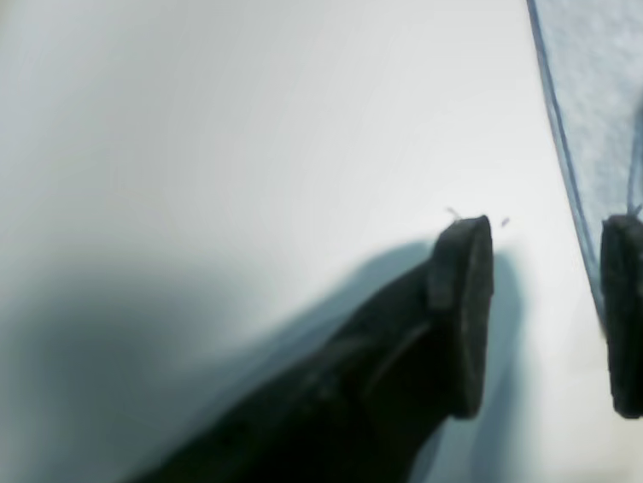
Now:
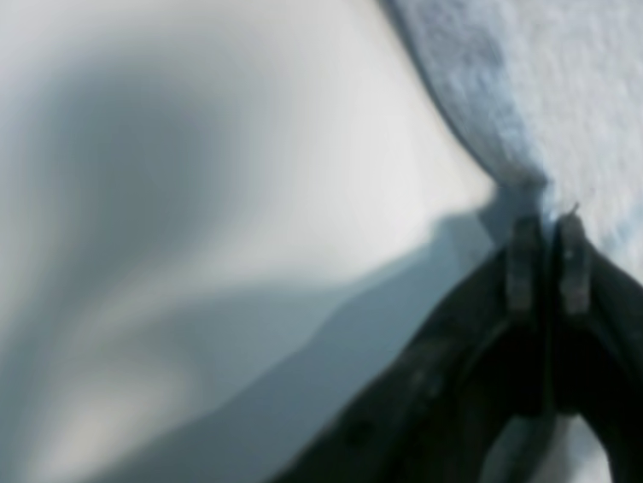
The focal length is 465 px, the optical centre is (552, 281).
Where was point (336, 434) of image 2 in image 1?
on the gripper
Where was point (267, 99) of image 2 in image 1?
out of view
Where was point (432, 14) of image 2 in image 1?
out of view
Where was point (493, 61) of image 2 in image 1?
out of view
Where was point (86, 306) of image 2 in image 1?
out of view
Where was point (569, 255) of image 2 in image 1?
on the gripper
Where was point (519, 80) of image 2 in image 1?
out of view
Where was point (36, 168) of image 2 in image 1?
out of view
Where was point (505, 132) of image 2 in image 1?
out of view
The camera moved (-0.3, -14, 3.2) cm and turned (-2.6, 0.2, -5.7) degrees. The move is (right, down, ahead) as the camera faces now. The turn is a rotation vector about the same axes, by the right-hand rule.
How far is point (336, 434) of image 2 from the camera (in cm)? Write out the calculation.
Same point in image 1: it moves with the camera, so can't triangulate
Estimated depth ~ 6.2 cm
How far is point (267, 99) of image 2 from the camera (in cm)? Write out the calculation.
Same point in image 1: out of view, so can't triangulate
Estimated depth ~ 10.6 cm
